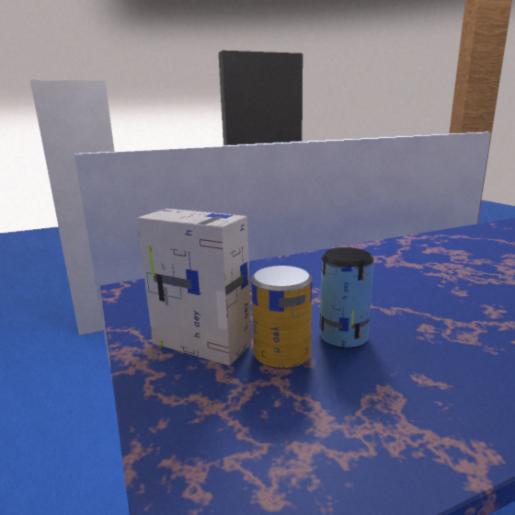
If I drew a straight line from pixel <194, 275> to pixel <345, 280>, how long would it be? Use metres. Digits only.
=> 0.184
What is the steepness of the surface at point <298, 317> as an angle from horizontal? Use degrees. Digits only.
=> 90
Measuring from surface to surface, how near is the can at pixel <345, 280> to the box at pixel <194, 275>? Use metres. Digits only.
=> 0.095
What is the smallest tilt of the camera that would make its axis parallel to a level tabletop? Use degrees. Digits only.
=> 19
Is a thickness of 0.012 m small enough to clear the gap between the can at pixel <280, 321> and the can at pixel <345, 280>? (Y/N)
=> Y
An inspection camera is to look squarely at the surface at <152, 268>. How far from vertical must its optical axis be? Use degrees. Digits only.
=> 90
